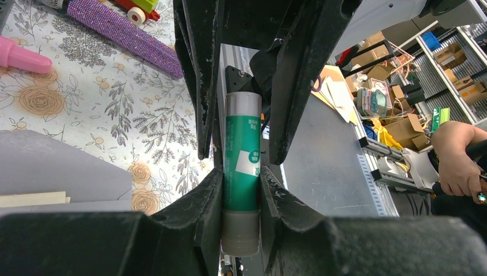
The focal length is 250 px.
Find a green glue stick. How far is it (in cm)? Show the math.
Location: (241, 167)
Endpoints: (240, 256), (242, 92)
Size in the image = sqrt((242 - 240)^2 + (256 - 92)^2) = 164 px
Actual size: about 8.1 cm
Depth = focal length * actual size / size in the image = 250 * 8.1 / 164 = 12.3 cm
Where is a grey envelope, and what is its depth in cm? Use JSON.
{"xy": [58, 167], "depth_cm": 26.9}
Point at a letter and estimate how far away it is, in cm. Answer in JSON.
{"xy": [31, 199], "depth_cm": 24.3}
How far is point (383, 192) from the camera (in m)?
0.72
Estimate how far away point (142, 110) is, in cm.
36.9
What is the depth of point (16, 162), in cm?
25.0
